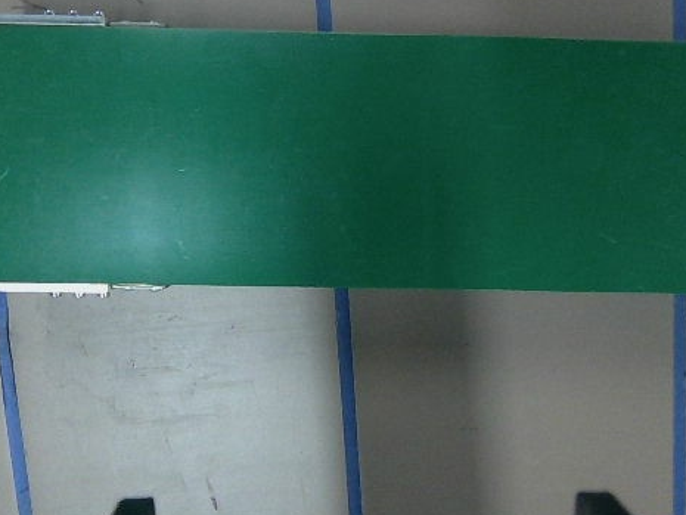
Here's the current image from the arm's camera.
Order the surface at column 487, row 366 and the surface at column 648, row 233 by distance to the camera: which is closest?
[A] the surface at column 487, row 366
[B] the surface at column 648, row 233
B
At what distance from the camera does the surface at column 127, row 450 appear?
[A] 48.9 centimeters
[B] 88.8 centimeters
A
In this picture, how far from the camera is the surface at column 487, row 282?
[A] 90.5 centimeters
[B] 41.9 centimeters
[C] 19.4 centimeters
B
How far does the surface at column 227, row 499 sit from the surface at column 487, row 282?
[A] 25.0 centimeters
[B] 11.6 centimeters
A
Find the depth of the surface at column 227, row 499.
[A] 49.7 centimeters
[B] 34.3 centimeters
A
